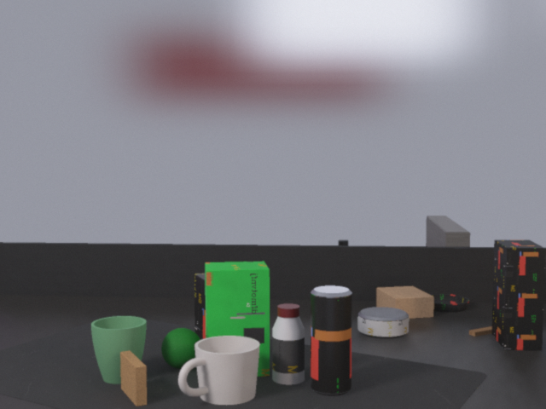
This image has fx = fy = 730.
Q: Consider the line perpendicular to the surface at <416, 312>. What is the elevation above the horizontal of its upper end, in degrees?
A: 0
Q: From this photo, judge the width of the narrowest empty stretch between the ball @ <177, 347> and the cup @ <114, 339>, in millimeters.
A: 30
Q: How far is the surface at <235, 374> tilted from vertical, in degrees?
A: 5
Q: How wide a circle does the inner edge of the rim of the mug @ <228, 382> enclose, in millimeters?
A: 75
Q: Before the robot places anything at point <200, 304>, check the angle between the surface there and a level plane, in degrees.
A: 90
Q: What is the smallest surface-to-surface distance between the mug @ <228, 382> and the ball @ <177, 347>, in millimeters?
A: 64
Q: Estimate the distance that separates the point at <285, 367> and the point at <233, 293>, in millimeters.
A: 121
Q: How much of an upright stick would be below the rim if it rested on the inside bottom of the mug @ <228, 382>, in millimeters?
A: 62
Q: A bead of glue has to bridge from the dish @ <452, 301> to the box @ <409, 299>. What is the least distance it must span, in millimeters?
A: 8
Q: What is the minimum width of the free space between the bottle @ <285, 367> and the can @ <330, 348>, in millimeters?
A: 21
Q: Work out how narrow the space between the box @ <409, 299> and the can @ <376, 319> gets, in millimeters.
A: 52
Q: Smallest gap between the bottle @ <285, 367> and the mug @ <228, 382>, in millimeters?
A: 37
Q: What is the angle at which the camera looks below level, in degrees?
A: 5
